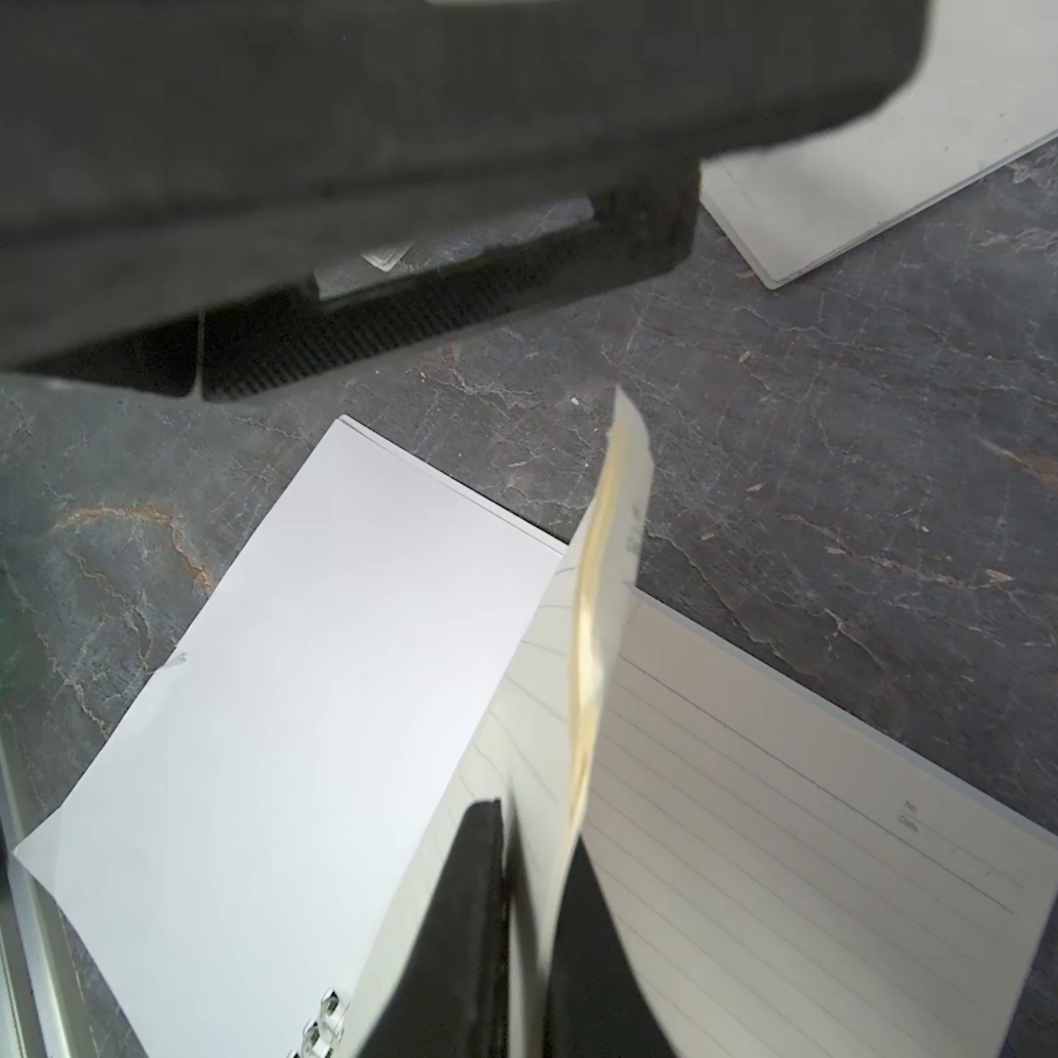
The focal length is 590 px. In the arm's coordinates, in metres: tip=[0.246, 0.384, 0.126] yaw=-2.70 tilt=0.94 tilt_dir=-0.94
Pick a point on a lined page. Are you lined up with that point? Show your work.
Lined page: at (832, 894)
Where the gripper would land if lowered vertically: (520, 852)
Error right in the image ~ 0.067 m
Error up in the image ~ -0.013 m
Image right, in the arm's axes = (cos(yaw), sin(yaw)) = (cos(-2.70), sin(-2.70)) = (-0.904, -0.427)
Image up, in the arm's axes = (-sin(yaw), cos(yaw)) = (0.427, -0.904)
Move = error right * image right + error up * image up = 0.067 * (-0.904, -0.427) + (-0.013) * (0.427, -0.904) = (-0.066, -0.017) m
New position = tip + move = (0.246, 0.384) + (-0.066, -0.017) = (0.180, 0.367) m
Length of the move = sqrt((-0.066)**2 + (-0.017)**2) = 0.068 m
Lined up (within 0.02 m)? 0.068 >= 0.02, so no
